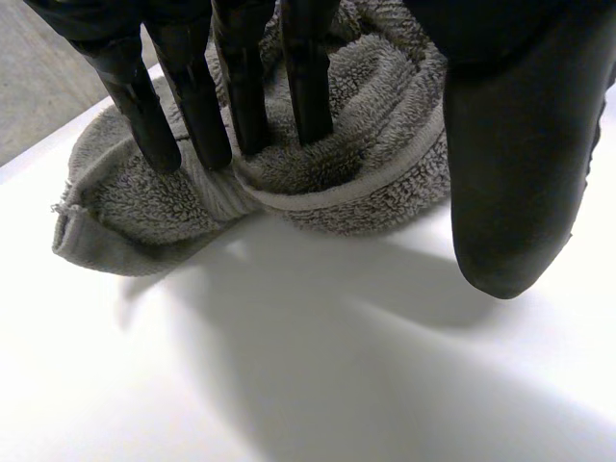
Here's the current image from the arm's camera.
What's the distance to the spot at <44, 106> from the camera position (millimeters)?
612 mm

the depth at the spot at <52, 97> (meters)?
0.616 m

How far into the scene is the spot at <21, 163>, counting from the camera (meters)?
0.565 m

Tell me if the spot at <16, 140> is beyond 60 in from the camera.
no

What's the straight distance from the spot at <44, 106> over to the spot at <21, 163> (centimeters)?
11.2 cm

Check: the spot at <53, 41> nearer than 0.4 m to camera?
no

